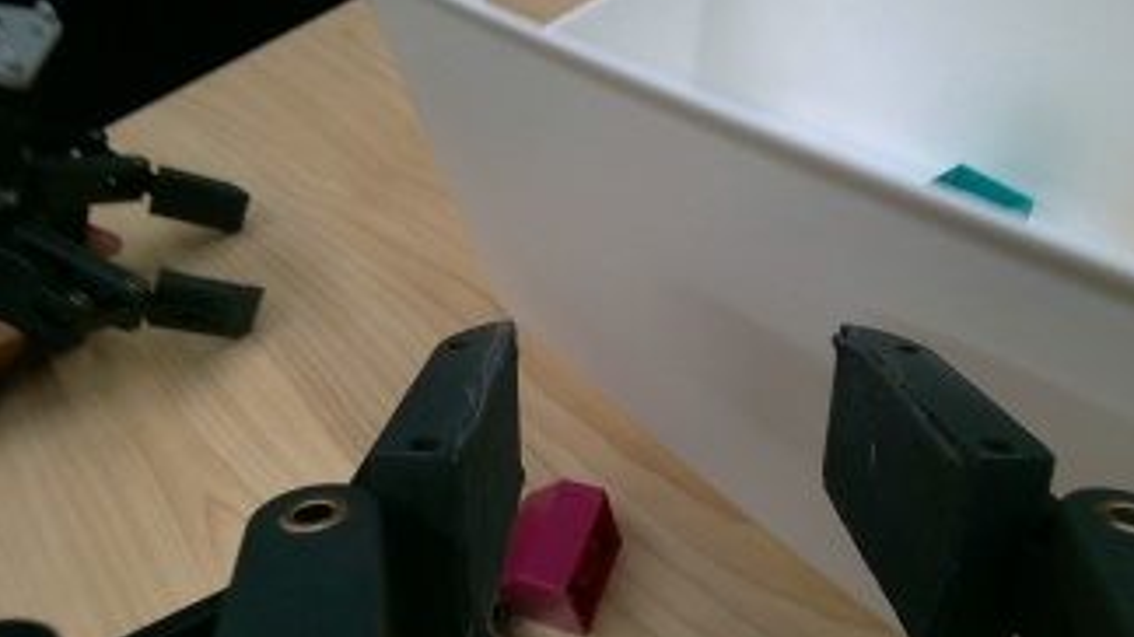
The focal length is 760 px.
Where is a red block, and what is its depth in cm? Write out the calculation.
Position in the image: (568, 537)
Opposite edges: (539, 621), (584, 485)
Span in the image = √((584 − 539)² + (621 − 485)²) = 143 px
True span ≈ 4.0 cm
Depth = focal length × true span / span in the image = 760 × 4.0 / 143 = 21.3 cm
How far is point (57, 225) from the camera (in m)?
0.323
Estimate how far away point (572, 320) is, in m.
0.231
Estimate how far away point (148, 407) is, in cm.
30.5
